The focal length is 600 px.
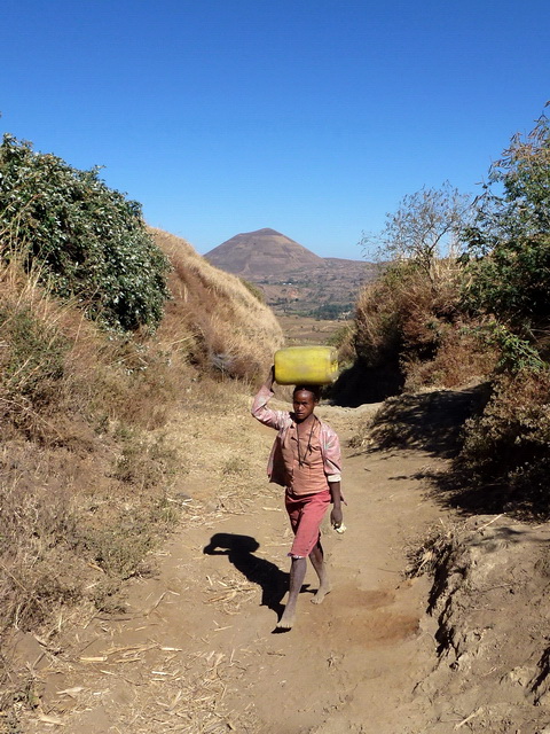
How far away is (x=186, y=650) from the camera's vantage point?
14.2ft

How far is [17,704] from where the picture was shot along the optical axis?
3.42 metres

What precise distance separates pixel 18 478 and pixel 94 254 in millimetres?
6049

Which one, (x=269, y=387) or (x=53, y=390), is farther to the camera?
(x=53, y=390)

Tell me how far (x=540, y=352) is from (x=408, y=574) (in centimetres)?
401

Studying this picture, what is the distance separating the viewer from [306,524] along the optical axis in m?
4.41

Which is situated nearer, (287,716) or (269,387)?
(287,716)

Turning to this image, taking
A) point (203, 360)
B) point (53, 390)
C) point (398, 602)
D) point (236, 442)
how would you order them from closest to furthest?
point (398, 602), point (53, 390), point (236, 442), point (203, 360)

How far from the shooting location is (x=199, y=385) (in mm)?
13273

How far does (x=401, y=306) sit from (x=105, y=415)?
12897mm

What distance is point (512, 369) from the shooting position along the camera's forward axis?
22.7 ft

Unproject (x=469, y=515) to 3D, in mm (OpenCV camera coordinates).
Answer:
(1894, 1447, 5824)

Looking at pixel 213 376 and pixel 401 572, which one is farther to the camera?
pixel 213 376

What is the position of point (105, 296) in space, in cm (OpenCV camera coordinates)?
(-307, -128, 1085)

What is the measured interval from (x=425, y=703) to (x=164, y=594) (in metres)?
2.51

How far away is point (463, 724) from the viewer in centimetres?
295

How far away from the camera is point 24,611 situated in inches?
162

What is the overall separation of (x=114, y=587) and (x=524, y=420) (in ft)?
13.9

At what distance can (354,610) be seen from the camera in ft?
15.1

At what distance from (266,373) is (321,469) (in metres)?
13.8

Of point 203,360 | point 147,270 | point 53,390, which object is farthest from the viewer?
point 203,360

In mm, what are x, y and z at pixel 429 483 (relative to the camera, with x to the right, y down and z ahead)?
(1871, 1412, 7250)

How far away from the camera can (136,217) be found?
1484 centimetres
